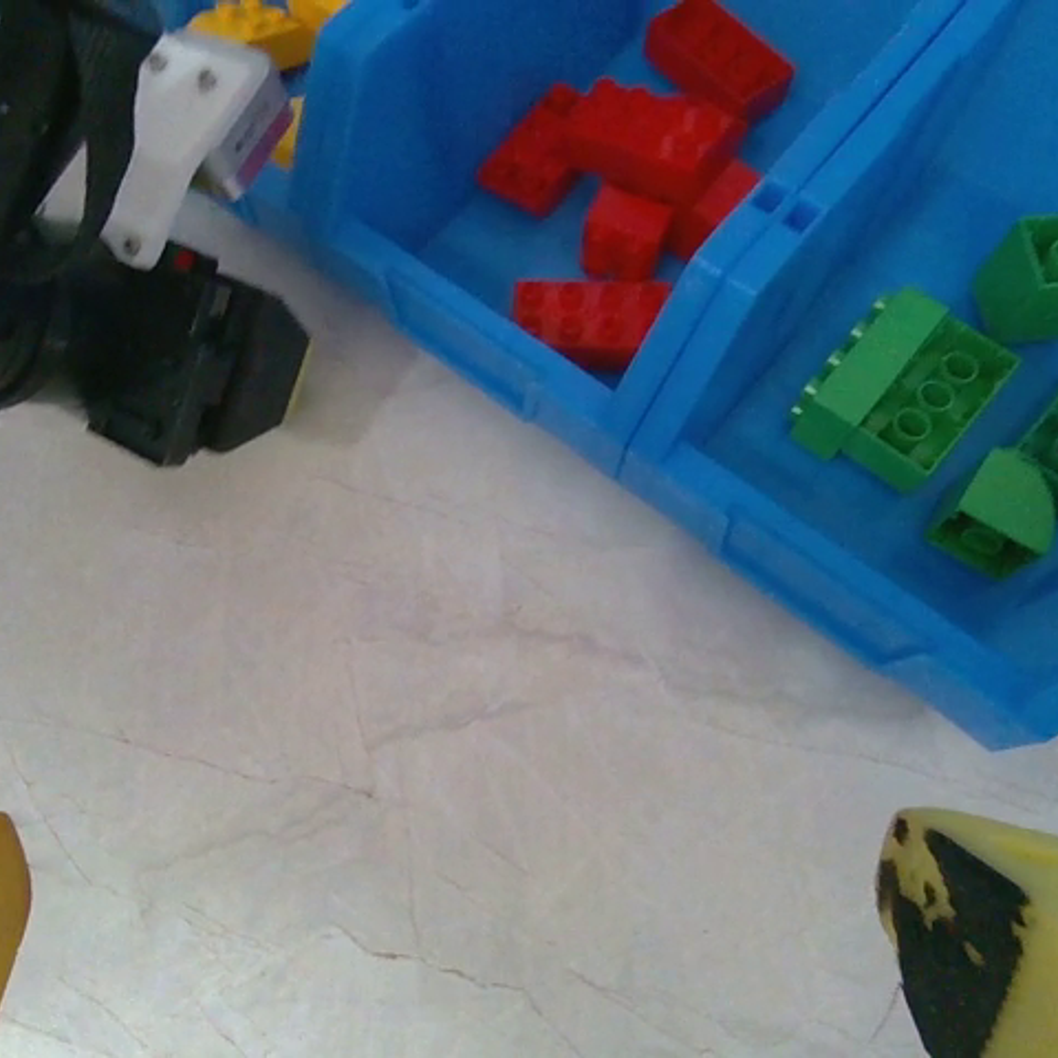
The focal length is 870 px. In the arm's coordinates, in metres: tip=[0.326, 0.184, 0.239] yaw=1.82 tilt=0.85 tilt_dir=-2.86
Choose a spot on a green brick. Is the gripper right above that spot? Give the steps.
Green brick: at (1056, 270)
Going straight down, the gripper lands at: (477, 878)
Offset right in the image ≈ 0.221 m
Offset up in the image ≈ 0.206 m
Image right, in the arm's axes = (cos(yaw), sin(yaw)) = (cos(1.82), sin(1.82)) = (-0.247, 0.969)
Image up, in the arm's axes = (-sin(yaw), cos(yaw)) = (-0.969, -0.247)
Move = offset right × image right + offset up × image up = 0.221 × (-0.247, 0.969) + 0.206 × (-0.969, -0.247) = (-0.254, 0.163) m
Target = tip + move = (0.326, 0.184) + (-0.254, 0.163) = (0.072, 0.347) m
Distance to move = √((-0.254)² + 0.163²) = 0.302 m
Lined up (within 0.02 m)? 0.302 ≥ 0.02, so no
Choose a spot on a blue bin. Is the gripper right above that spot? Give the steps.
Blue bin: at (1017, 120)
Going straight down, the gripper lands at: (477, 878)
Offset right in the image ≈ 0.223 m
Offset up in the image ≈ 0.276 m
Image right, in the arm's axes = (cos(yaw), sin(yaw)) = (cos(1.82), sin(1.82)) = (-0.247, 0.969)
Image up, in the arm's axes = (-sin(yaw), cos(yaw)) = (-0.969, -0.247)
Move = offset right × image right + offset up × image up = 0.223 × (-0.247, 0.969) + 0.276 × (-0.969, -0.247) = (-0.323, 0.148) m
Target = tip + move = (0.326, 0.184) + (-0.323, 0.148) = (0.003, 0.332) m
Distance to move = √((-0.323)² + 0.148²) = 0.355 m
Lined up (within 0.02 m)? 0.355 ≥ 0.02, so no
